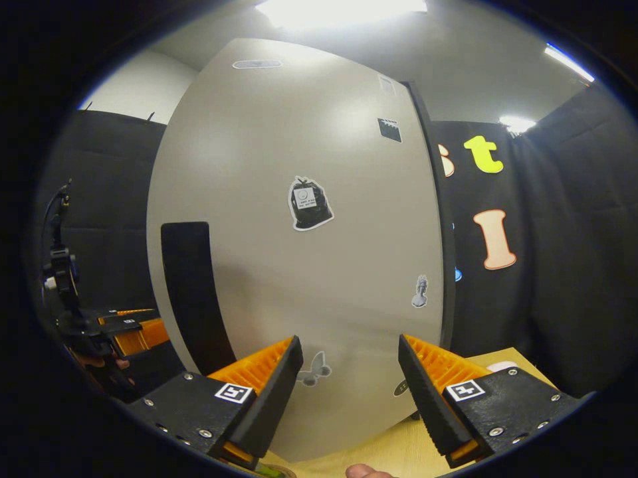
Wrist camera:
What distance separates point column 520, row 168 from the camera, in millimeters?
Around 676 mm

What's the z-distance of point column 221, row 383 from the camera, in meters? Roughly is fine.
Around 0.07 m

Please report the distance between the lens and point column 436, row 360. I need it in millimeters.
Around 88 mm

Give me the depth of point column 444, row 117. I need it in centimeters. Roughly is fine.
Around 95 cm

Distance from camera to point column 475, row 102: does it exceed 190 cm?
Nope

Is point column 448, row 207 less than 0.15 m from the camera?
Nope

